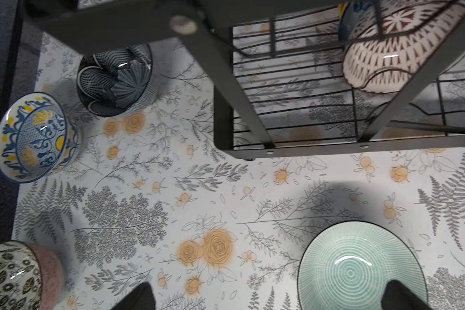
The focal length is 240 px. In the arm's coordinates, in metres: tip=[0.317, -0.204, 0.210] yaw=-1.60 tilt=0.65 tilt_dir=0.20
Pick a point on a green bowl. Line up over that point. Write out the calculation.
Green bowl: pixel (356, 255)
Spot straight below the gripper: (293, 230)
Error right in the image: about 0.070 m
Error up in the image: about -0.023 m
Image right, in the arm's axes = (cos(yaw), sin(yaw)) = (cos(-1.60), sin(-1.60)) = (-0.029, -1.000)
Image up, in the arm's axes = (-sin(yaw), cos(yaw)) = (1.000, -0.029)
Move = error right * image right + error up * image up = 0.070 * (-0.029, -1.000) + (-0.023) * (1.000, -0.029) = (-0.025, -0.069) m
New position = tip + move = (0.317, -0.204) + (-0.025, -0.069) = (0.292, -0.273) m
Length of the move = sqrt((-0.025)^2 + (-0.069)^2) = 0.073 m
Lined up before moving (within 0.02 m)? 0.073 >= 0.02, so no
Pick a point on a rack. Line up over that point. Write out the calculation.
Rack: pixel (289, 108)
Spot straight below the gripper: (293, 230)
Error right in the image: about -0.002 m
Error up in the image: about 0.146 m
Image right, in the arm's axes = (cos(yaw), sin(yaw)) = (cos(-1.60), sin(-1.60)) = (-0.029, -1.000)
Image up, in the arm's axes = (-sin(yaw), cos(yaw)) = (1.000, -0.029)
Move = error right * image right + error up * image up = -0.002 * (-0.029, -1.000) + 0.146 * (1.000, -0.029) = (0.146, -0.002) m
New position = tip + move = (0.317, -0.204) + (0.146, -0.002) = (0.463, -0.206) m
Length of the move = sqrt(0.146^2 + (-0.002)^2) = 0.146 m
Lined up before moving (within 0.02 m)? 0.146 >= 0.02, so no
